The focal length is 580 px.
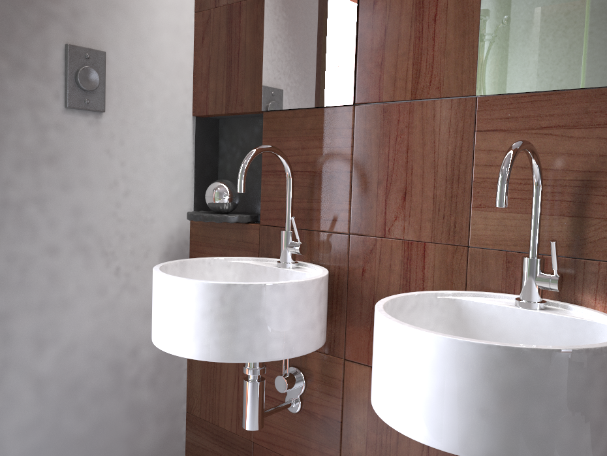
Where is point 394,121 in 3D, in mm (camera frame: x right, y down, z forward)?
(212, -247, 1340)

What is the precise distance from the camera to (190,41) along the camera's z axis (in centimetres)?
180

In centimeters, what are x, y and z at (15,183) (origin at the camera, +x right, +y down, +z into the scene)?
(-71, -11, 144)

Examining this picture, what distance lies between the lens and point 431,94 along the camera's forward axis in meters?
1.27

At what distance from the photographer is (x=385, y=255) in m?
1.37

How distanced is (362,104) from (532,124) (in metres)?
0.43

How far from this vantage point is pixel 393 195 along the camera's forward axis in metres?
1.35

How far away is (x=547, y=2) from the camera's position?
43.4 inches

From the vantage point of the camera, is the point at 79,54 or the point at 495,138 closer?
the point at 495,138

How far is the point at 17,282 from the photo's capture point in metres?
1.46

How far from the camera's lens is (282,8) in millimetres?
1549

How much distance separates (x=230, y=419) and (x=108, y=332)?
17.6 inches

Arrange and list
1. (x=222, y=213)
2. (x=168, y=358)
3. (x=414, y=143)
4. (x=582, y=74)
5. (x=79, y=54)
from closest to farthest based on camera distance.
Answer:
(x=582, y=74), (x=414, y=143), (x=79, y=54), (x=222, y=213), (x=168, y=358)

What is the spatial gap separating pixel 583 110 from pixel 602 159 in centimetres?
10

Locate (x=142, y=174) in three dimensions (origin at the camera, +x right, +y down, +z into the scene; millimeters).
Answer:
(-471, -156, 1705)

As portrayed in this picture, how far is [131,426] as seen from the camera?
175 cm

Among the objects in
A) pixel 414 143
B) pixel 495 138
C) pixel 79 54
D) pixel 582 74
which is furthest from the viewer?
pixel 79 54

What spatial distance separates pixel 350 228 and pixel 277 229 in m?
0.25

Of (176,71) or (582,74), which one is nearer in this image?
(582,74)

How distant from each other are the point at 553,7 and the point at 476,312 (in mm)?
606

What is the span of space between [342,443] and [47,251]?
91 cm

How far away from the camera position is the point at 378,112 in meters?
1.37
